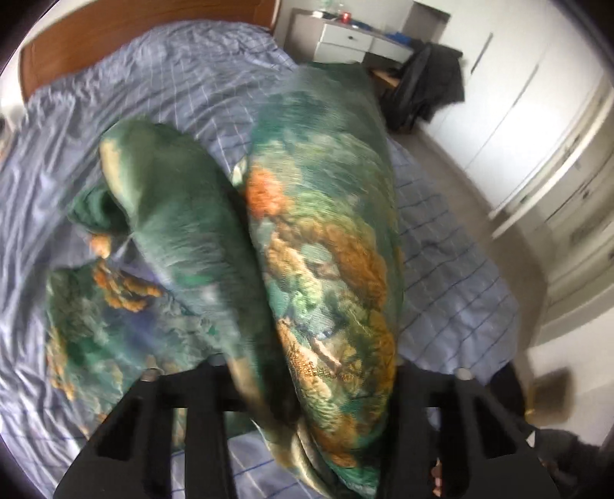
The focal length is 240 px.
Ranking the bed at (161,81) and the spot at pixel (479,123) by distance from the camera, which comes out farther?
spot at pixel (479,123)
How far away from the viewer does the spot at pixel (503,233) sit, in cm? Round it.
148
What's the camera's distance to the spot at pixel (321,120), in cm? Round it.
7
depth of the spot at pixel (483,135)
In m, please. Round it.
1.34
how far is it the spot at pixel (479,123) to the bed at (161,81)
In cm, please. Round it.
213
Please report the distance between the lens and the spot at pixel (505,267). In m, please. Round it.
1.30
